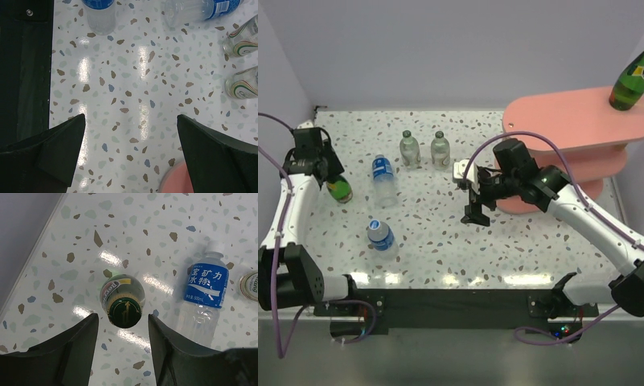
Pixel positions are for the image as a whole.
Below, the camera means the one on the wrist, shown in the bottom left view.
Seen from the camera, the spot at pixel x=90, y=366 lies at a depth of 117 millimeters.
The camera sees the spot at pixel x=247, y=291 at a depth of 289 millimeters.
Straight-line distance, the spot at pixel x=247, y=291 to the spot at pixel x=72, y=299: 328 millimeters.
